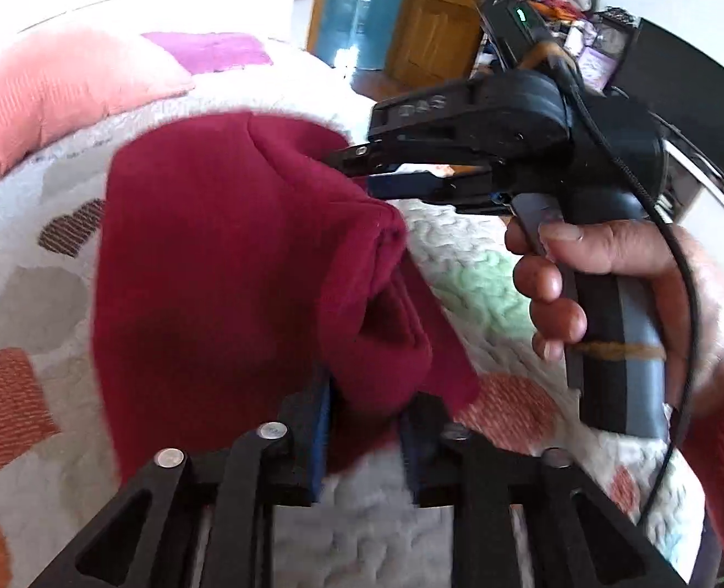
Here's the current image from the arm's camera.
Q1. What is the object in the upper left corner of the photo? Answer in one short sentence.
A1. It is a pink pillow.

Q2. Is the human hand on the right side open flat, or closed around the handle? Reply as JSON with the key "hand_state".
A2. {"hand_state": "closed around the handle"}

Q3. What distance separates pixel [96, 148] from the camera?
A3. 27.7 cm

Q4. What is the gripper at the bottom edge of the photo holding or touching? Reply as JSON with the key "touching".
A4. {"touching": "dark red cloth"}

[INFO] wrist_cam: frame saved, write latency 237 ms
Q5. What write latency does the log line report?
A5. 237 ms

